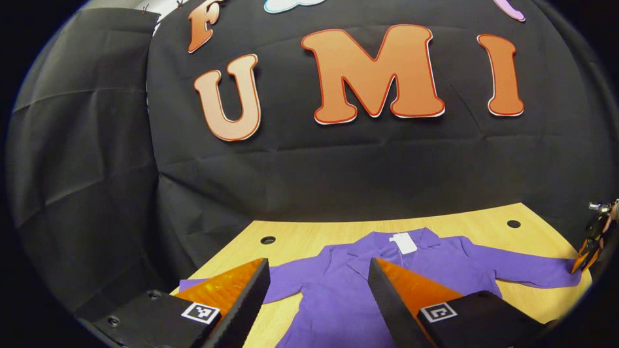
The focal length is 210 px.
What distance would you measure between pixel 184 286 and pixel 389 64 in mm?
924

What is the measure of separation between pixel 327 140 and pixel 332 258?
0.406 metres

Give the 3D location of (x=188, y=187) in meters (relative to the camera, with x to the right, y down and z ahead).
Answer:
(-0.592, 0.073, 0.903)

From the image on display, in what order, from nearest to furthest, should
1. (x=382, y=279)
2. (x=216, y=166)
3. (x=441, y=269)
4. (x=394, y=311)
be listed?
(x=394, y=311), (x=382, y=279), (x=441, y=269), (x=216, y=166)

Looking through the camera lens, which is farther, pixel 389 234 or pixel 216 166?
pixel 216 166

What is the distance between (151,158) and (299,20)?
3.168ft

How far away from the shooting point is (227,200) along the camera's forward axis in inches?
35.01

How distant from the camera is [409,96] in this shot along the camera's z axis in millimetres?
498

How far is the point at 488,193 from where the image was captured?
0.563 metres

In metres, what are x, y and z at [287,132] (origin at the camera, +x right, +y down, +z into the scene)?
(-0.073, -0.152, 0.668)

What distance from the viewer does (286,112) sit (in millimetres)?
634

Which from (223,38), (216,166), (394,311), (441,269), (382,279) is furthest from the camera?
(216,166)

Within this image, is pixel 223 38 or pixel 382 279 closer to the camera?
pixel 382 279

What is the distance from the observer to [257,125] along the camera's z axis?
0.681 metres

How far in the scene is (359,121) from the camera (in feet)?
1.918

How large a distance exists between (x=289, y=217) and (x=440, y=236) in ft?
1.933

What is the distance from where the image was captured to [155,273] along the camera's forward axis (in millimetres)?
715

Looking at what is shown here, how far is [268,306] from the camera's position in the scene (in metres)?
0.393

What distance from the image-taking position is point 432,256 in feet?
1.496

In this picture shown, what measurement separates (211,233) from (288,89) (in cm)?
84.8

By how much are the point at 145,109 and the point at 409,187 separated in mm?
1265

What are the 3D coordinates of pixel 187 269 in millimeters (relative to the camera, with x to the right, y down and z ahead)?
(-671, 594, 892)
